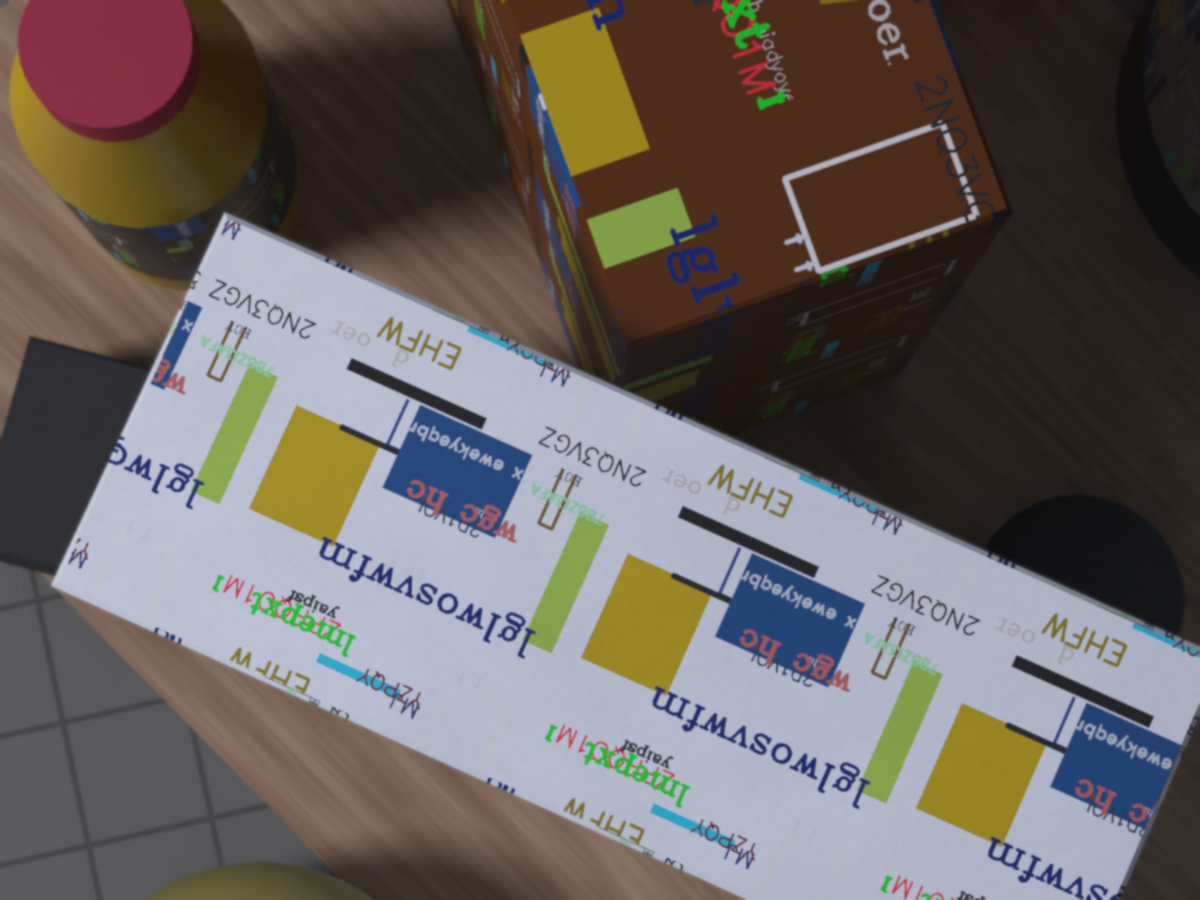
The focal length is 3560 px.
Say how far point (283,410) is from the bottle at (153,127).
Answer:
About 12.2 centimetres
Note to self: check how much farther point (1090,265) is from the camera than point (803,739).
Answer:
About 23.6 centimetres
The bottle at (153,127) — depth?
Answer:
About 61.9 centimetres
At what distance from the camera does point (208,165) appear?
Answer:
About 64.4 centimetres
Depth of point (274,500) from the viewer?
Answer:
About 51.1 centimetres
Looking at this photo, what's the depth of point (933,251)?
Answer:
About 55.4 centimetres
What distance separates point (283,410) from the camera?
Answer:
About 51.2 centimetres
